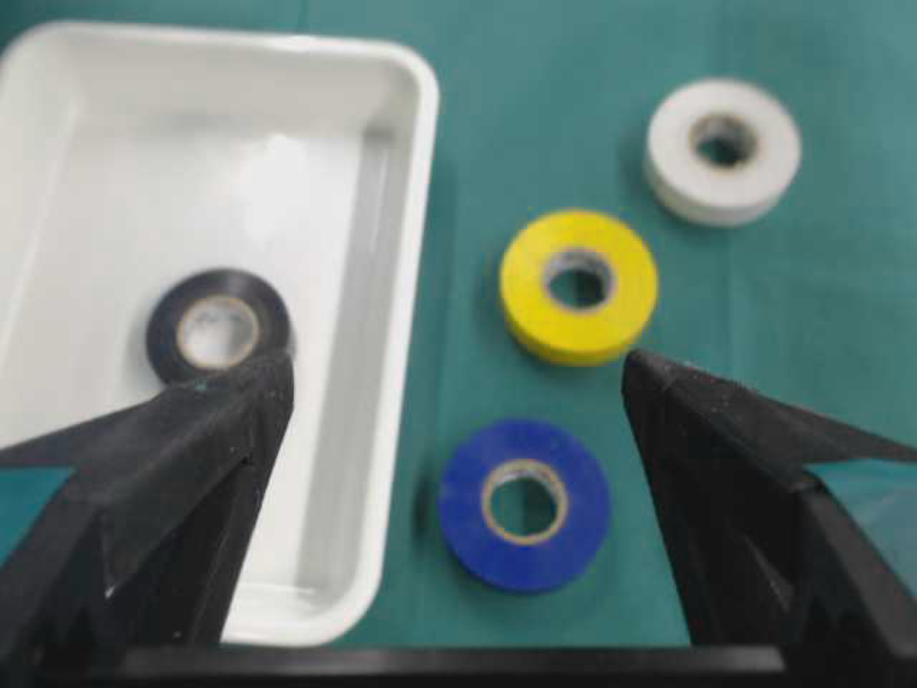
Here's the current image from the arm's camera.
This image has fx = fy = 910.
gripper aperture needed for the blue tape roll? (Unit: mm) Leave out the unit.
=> 73
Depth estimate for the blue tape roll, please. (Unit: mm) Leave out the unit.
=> 405
